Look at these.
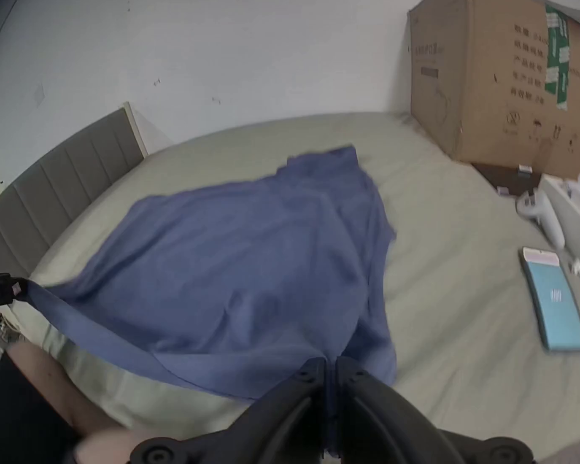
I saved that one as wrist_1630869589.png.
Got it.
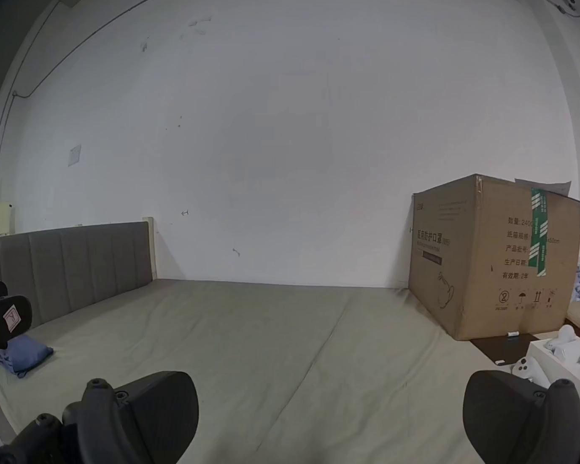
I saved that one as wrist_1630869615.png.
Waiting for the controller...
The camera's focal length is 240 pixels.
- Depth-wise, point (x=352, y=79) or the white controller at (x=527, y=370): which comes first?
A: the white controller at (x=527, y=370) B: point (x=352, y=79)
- A
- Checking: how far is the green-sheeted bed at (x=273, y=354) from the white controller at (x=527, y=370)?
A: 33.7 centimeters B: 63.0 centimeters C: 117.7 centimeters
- B
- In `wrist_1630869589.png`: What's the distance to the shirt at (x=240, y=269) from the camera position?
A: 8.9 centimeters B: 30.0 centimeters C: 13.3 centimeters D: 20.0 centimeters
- B
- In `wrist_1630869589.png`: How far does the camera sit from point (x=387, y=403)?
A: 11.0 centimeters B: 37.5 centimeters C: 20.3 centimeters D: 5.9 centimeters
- D
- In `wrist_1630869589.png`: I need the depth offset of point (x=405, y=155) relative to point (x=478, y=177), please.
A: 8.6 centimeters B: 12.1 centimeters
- B
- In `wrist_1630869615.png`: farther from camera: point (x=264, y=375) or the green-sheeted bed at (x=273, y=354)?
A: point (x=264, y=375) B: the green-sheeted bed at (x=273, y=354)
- B
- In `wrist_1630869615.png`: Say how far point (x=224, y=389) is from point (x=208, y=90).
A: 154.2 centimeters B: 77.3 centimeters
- A
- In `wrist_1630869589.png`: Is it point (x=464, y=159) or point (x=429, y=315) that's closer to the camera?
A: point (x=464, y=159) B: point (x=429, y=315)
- B
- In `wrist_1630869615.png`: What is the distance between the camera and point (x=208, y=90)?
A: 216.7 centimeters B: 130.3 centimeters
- B
